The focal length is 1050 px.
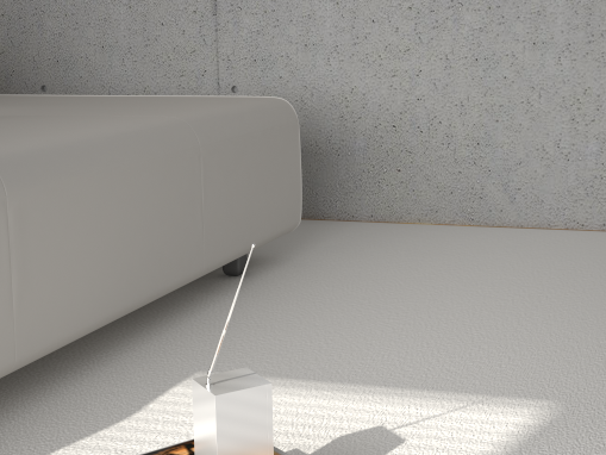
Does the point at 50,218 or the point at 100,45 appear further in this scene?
the point at 100,45

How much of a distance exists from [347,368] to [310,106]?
184cm

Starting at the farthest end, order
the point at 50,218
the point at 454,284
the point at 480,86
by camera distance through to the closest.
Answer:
1. the point at 480,86
2. the point at 454,284
3. the point at 50,218

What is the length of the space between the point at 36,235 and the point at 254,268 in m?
1.23

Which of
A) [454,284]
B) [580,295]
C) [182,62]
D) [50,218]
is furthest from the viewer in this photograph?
[182,62]

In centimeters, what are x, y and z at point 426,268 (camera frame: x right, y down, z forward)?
(38, 13, 323)

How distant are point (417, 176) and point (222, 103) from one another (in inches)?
39.3

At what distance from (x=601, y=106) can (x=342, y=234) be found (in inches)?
40.5

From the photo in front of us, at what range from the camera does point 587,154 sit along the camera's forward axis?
3.66 metres

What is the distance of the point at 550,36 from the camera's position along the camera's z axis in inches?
143

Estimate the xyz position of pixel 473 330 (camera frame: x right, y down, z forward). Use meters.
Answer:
(0.42, 0.25, 2.58)

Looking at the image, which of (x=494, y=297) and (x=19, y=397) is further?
(x=494, y=297)

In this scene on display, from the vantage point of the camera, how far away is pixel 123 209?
8.01ft

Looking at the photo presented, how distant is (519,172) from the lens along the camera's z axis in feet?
12.3

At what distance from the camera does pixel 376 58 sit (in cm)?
388

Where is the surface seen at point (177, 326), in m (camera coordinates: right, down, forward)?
(-0.31, 0.25, 2.74)

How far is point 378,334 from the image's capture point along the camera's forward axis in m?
2.59

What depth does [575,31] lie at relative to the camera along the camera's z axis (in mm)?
3589

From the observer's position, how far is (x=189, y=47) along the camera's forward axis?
416 cm

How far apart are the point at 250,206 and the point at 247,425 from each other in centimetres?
151

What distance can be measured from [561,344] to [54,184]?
3.89 feet

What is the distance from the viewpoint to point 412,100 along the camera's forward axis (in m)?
3.86

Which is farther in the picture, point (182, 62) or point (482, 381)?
point (182, 62)
